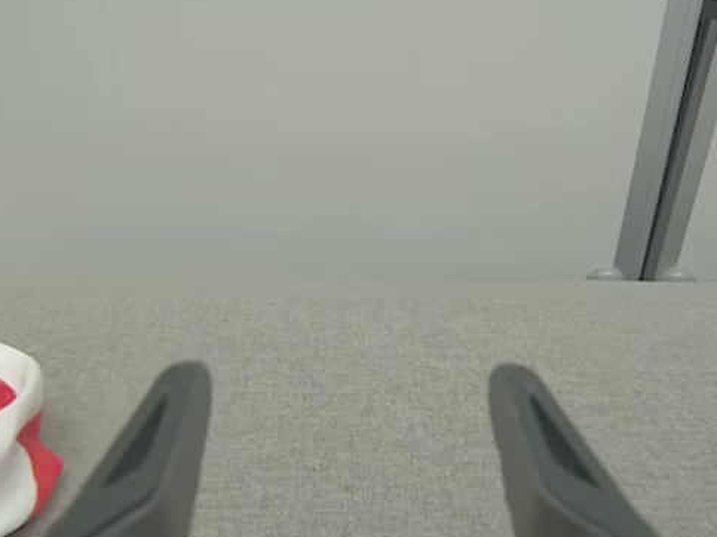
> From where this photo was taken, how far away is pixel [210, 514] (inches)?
9.5 inches
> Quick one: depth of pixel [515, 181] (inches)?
27.1 inches
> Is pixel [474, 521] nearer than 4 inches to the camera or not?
no
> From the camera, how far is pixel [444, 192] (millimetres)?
698 millimetres
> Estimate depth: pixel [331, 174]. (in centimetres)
69.5 centimetres
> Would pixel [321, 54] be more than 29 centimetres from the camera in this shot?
yes
